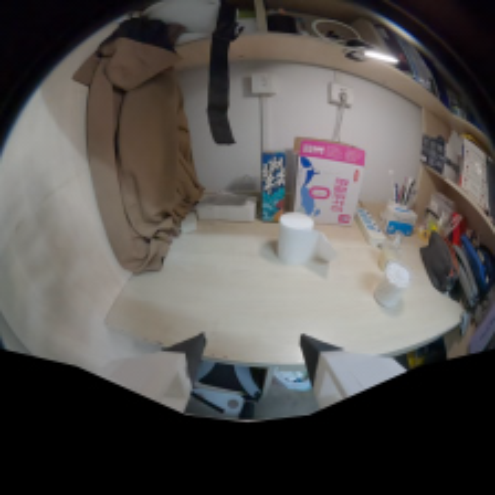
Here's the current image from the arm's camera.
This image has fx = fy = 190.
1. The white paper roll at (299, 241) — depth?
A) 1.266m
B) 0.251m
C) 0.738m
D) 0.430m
D
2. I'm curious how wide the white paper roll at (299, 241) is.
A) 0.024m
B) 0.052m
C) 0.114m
C
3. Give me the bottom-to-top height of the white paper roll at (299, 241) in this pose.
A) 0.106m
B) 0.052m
A
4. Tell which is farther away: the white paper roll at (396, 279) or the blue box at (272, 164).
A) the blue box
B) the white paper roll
A
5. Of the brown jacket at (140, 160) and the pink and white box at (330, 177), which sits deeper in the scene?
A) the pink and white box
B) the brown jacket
A
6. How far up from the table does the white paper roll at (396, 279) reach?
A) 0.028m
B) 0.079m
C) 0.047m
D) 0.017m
B
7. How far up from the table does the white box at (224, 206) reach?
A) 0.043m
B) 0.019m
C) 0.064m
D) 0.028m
C
